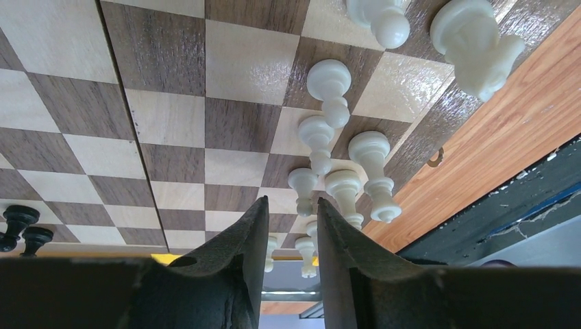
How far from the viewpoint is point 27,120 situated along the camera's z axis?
115 millimetres

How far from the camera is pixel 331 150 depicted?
0.475 feet

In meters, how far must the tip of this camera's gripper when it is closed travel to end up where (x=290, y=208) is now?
0.040

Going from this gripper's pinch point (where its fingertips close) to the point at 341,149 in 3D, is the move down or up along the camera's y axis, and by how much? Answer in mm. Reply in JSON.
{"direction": "up", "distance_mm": 26}

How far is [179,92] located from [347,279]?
88mm

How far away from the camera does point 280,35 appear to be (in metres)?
0.094

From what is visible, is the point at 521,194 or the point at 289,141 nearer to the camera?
the point at 289,141

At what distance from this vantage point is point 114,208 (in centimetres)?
17.5

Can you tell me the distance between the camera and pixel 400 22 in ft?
0.231

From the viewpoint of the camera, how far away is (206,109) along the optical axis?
117 mm

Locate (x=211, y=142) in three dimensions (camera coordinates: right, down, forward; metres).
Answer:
(-0.038, -0.011, 0.133)

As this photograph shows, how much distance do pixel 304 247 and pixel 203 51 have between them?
169mm

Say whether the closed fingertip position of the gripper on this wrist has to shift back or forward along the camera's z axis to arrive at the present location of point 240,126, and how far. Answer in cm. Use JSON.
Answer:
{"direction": "back", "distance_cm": 2.3}

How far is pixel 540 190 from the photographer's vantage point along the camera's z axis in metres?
0.247

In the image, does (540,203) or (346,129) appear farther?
(540,203)

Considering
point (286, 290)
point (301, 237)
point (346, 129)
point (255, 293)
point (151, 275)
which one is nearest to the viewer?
point (151, 275)

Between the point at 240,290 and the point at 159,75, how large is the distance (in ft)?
0.259

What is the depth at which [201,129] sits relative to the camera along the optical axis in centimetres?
12.6

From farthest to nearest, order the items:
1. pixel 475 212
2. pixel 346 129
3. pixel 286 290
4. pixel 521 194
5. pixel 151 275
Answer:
1. pixel 286 290
2. pixel 475 212
3. pixel 521 194
4. pixel 346 129
5. pixel 151 275

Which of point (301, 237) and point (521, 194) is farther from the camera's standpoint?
point (521, 194)

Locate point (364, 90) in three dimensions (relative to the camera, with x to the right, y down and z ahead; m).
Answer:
(0.027, -0.030, 0.115)

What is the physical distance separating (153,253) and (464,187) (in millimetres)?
254

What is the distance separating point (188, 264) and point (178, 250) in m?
0.184

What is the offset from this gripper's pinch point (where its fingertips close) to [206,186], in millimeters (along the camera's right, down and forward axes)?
(-47, -7, 12)

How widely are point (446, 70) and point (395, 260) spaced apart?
2.97 inches

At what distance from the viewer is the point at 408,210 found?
26.0 centimetres

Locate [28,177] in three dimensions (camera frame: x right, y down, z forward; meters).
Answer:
(-0.132, 0.005, 0.145)
